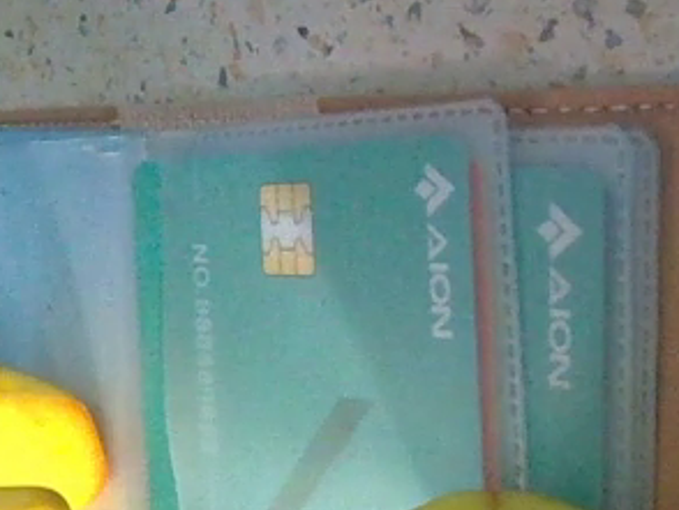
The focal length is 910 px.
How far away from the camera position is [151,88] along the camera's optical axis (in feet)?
0.48

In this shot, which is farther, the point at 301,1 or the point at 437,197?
the point at 301,1

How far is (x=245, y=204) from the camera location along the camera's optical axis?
117 millimetres

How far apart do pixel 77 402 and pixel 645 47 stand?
98 millimetres

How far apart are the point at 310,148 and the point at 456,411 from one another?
0.116ft

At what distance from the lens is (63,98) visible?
0.537 feet

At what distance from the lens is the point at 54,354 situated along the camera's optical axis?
0.15 metres

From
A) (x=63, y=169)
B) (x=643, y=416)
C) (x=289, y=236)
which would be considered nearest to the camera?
(x=643, y=416)

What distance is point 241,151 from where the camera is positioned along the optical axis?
0.387ft

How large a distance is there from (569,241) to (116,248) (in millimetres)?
74

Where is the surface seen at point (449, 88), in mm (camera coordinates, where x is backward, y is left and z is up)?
(-105, -13, 20)

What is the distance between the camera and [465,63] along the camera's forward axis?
103 millimetres

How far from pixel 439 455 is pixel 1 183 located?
0.10 meters

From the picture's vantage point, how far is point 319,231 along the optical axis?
0.11m

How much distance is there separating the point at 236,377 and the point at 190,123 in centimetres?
3.5

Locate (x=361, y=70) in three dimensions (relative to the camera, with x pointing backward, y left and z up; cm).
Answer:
(-11.5, -0.3, 2.3)

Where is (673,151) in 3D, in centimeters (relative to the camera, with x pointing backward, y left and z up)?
(-8.4, -3.2, 1.0)

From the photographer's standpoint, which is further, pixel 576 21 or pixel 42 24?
pixel 42 24

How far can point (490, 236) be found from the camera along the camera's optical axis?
0.307 ft

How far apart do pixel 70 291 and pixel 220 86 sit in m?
0.04

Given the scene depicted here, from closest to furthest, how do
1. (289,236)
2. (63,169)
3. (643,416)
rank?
1. (643,416)
2. (289,236)
3. (63,169)

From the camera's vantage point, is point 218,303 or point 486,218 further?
point 218,303

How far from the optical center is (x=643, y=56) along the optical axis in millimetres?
88
